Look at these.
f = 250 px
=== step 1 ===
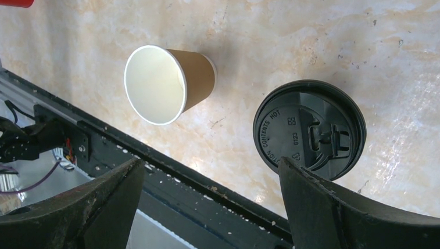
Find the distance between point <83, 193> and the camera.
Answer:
9 centimeters
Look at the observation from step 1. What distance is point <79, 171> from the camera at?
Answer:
58 centimeters
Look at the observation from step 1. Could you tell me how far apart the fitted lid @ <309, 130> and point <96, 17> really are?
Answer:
40 centimeters
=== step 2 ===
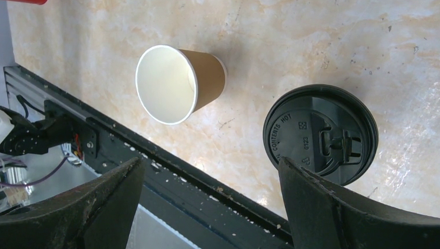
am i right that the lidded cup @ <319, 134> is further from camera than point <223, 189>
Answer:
No
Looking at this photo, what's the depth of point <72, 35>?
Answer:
49 centimeters
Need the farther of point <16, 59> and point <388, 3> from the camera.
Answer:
Point <16, 59>
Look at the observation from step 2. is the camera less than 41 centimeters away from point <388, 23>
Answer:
Yes
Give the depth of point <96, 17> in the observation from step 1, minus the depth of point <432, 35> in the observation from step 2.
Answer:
19 centimeters
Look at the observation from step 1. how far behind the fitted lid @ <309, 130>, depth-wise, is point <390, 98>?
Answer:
5 centimeters
